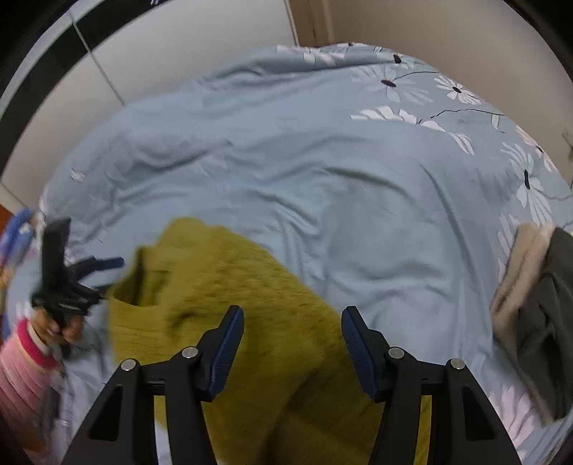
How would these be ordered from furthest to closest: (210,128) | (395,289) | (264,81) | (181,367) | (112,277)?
1. (264,81)
2. (210,128)
3. (112,277)
4. (395,289)
5. (181,367)

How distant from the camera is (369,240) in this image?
0.158 metres

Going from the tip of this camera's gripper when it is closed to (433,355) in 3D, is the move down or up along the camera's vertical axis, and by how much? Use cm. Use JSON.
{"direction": "down", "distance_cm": 4.6}

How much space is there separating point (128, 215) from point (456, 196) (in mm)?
478

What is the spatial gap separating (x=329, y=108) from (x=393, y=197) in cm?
27.1

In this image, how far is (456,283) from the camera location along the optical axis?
5.92 inches

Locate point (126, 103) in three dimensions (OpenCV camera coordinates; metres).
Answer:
(-0.379, -0.340, 0.320)

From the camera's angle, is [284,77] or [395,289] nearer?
[395,289]

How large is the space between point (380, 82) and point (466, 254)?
428 mm

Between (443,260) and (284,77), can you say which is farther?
(284,77)

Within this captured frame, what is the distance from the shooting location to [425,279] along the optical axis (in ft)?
0.464

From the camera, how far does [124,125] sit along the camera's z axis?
13.11 inches

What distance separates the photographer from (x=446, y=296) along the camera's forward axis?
0.473 feet

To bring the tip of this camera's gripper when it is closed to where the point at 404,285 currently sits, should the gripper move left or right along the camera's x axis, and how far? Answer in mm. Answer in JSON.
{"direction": "right", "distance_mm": 83}

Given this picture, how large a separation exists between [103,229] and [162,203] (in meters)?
0.179

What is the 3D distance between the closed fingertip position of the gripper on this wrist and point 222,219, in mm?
171

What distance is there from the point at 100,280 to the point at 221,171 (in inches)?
10.76

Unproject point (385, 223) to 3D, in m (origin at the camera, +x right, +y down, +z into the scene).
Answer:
(0.074, -0.020, 0.156)

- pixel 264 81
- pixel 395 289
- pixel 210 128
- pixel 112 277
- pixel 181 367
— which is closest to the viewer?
pixel 181 367

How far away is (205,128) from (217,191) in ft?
0.525

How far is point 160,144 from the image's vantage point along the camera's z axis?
1.205 feet

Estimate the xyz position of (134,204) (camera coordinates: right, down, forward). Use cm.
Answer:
(-28.1, -8.1, 32.4)

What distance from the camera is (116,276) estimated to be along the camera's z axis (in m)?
0.259

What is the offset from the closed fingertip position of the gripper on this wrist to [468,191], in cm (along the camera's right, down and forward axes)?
(18.4, -9.6, 3.5)

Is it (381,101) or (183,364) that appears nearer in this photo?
(183,364)

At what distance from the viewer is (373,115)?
11.77 inches

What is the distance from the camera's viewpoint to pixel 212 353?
0.075m
